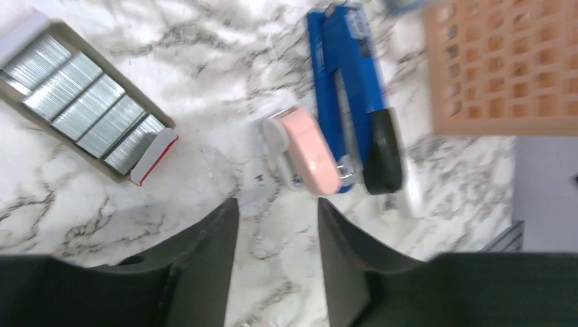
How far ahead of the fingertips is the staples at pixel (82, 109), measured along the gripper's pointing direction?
33 mm

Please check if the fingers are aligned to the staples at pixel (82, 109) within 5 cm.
No

